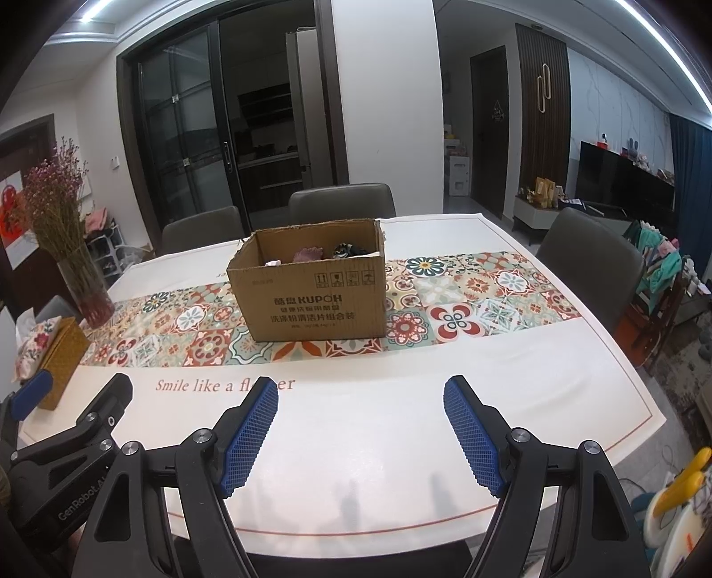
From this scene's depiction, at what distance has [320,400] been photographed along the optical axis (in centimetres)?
36.3

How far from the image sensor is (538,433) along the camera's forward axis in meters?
0.278

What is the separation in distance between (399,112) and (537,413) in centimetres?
160.8

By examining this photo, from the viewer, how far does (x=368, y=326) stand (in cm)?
43.1

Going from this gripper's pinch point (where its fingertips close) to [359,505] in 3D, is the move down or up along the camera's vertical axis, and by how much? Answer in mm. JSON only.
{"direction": "down", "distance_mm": 181}

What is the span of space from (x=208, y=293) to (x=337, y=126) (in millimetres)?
1262

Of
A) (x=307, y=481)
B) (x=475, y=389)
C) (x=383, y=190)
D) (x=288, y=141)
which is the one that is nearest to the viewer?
(x=307, y=481)

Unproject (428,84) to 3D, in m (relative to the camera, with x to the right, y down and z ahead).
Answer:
(0.396, -1.291, 1.168)

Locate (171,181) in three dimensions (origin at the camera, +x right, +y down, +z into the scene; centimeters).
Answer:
(-137.3, -91.7, 150.2)

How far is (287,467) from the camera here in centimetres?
28.4

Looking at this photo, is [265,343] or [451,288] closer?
[265,343]

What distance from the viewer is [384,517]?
22.9 cm

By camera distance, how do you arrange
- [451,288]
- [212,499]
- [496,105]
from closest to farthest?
1. [212,499]
2. [451,288]
3. [496,105]

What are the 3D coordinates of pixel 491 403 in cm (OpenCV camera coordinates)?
(17.9, 13.2, 33.0)

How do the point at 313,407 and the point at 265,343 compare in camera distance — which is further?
the point at 265,343

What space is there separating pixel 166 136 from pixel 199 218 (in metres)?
1.212

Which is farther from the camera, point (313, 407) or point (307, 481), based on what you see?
point (313, 407)

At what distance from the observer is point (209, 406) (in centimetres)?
35.8

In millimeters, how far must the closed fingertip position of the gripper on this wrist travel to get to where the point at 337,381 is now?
272

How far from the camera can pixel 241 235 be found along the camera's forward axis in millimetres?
911

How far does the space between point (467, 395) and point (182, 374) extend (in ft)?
1.598

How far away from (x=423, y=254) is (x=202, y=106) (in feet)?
5.784

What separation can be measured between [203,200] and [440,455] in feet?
6.763

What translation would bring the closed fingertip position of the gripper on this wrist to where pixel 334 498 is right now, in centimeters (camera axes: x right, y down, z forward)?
(-3.0, 17.8, 12.3)

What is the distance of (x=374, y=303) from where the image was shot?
0.401 metres

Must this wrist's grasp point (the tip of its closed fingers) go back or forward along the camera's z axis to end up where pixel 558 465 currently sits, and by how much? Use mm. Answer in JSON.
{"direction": "back", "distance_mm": 69}

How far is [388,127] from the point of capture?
4.411 feet
